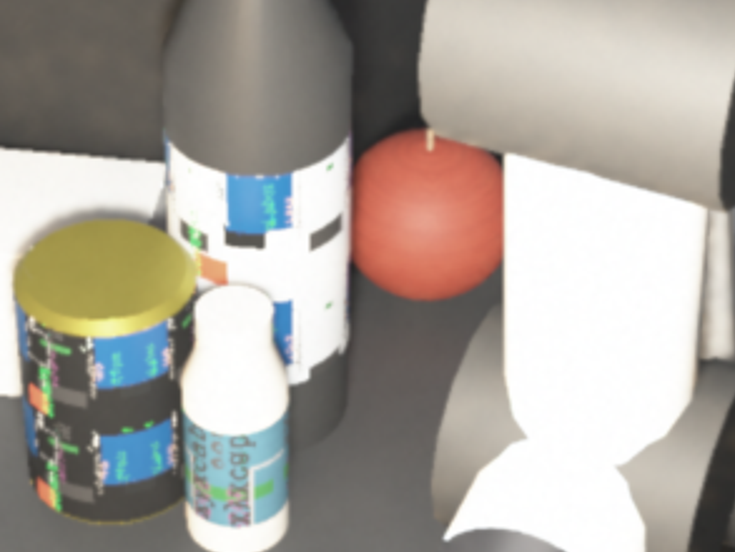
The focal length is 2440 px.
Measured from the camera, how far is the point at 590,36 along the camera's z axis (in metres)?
0.693

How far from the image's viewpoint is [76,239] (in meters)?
0.996

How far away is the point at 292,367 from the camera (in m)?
1.029

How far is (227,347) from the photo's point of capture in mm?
950

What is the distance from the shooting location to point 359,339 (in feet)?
3.674

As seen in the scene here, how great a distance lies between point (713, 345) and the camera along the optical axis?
0.855m

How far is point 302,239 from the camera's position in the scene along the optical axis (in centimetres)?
98.9

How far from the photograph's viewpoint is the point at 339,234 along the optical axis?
1007mm

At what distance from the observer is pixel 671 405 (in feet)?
2.690
